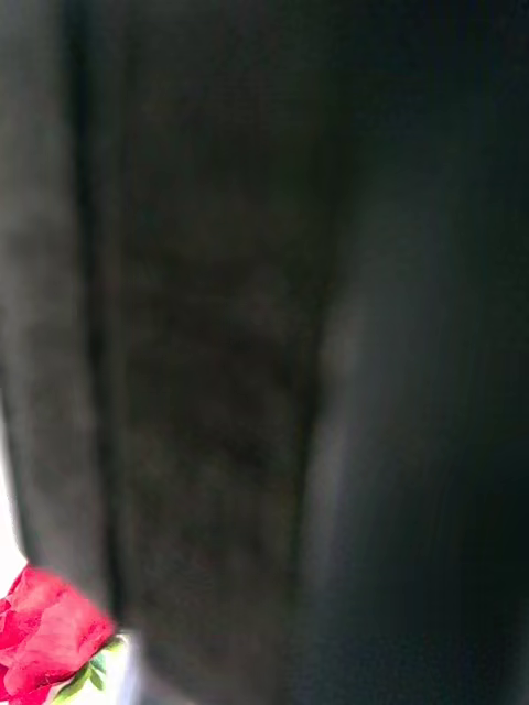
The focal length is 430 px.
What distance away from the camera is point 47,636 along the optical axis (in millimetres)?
222

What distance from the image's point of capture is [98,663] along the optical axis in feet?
0.810

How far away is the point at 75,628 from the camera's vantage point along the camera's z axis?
23.3 cm
